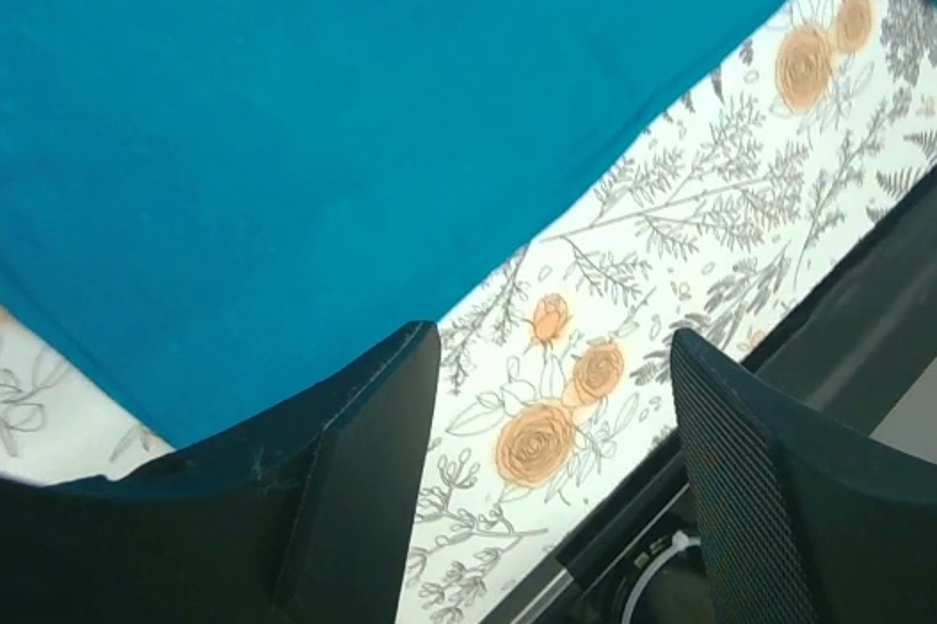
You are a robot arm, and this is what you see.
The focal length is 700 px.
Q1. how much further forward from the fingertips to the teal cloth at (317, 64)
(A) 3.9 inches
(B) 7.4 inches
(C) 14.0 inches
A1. (A)

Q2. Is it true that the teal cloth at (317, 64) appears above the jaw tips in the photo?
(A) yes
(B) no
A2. (A)

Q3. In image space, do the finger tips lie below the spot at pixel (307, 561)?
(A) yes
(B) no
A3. (B)

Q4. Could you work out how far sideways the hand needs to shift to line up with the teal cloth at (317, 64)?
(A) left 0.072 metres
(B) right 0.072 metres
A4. (A)

